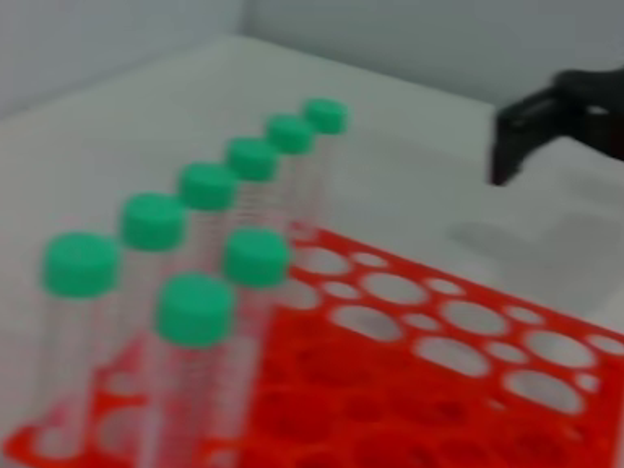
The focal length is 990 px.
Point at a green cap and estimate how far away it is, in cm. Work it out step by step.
Position in the image: (197, 303)
Endpoints: (158, 303), (231, 317)
Apparent span = √((231 - 158)² + (317 - 303)²) = 74 px
Real span ≈ 2.0 cm
Distance = focal length · real span / apparent span = 990 · 2.0 / 74 = 26.8 cm
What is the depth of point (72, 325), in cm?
27.6
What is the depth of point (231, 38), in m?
0.95
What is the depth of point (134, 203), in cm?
30.8
